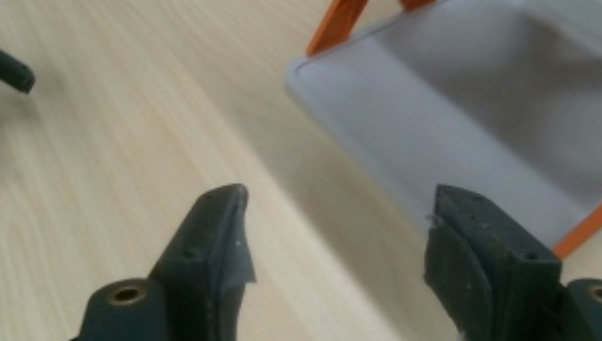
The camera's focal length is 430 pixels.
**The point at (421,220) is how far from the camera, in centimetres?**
I'd estimate 26.8cm.

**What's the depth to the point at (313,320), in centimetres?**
It's roughly 24.1cm from the lens.

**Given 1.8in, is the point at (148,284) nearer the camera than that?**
No.

